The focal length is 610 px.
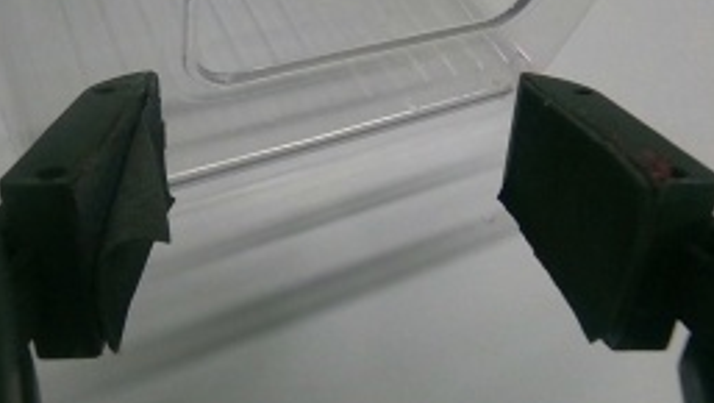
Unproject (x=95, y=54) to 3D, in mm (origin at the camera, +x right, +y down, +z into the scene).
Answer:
(-46, -26, 101)

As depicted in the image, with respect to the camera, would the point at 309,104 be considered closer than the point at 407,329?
No

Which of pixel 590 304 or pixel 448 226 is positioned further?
pixel 448 226

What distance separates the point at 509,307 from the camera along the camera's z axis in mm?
156

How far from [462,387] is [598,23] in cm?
15.1

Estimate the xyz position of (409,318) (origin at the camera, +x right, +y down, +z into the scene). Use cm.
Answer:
(1.2, 2.7, 14.7)

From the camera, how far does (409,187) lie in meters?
0.166

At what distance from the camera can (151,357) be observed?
127 mm

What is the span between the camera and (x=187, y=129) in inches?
6.16

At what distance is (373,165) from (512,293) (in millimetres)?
49

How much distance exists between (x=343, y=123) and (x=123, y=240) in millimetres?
96

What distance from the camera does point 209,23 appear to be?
17.6 cm

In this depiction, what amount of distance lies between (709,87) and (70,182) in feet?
0.730

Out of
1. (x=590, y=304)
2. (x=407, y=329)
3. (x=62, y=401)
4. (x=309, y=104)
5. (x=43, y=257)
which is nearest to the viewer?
(x=43, y=257)

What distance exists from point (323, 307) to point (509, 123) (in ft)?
0.280

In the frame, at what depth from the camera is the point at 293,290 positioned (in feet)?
0.469

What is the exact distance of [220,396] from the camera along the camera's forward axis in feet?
0.418

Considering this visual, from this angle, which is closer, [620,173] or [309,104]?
[620,173]

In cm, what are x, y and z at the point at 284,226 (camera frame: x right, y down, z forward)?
(-1.8, 0.6, 15.1)

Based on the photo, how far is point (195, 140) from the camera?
0.510 feet

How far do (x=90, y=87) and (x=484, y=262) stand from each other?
0.345ft

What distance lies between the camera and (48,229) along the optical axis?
71 mm

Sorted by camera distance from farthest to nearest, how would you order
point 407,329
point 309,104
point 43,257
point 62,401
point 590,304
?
1. point 309,104
2. point 407,329
3. point 62,401
4. point 590,304
5. point 43,257
